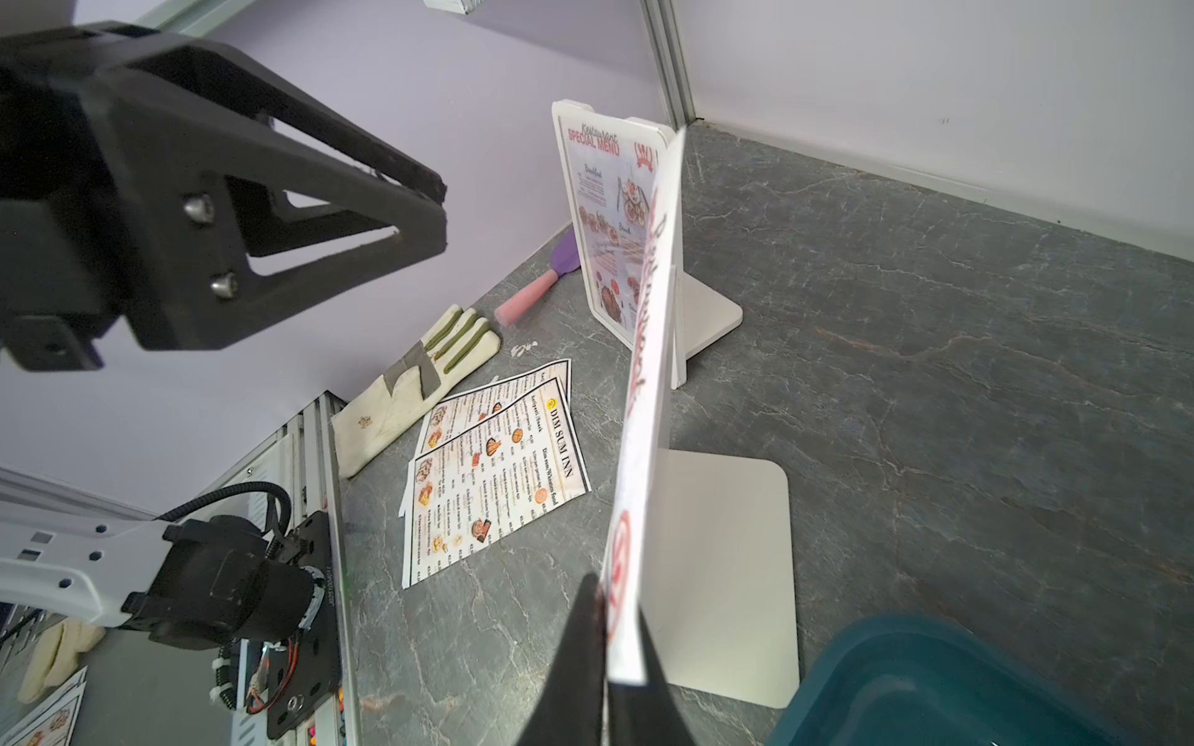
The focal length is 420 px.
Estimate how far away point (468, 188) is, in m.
0.60
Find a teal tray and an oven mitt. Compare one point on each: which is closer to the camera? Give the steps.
Teal tray: pixel (905, 682), depth: about 23.7 cm
Oven mitt: pixel (458, 343), depth: about 57.0 cm
Depths: 23.7 < 57.0
Closer to the camera: teal tray
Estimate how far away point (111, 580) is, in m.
0.29
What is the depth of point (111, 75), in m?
0.09
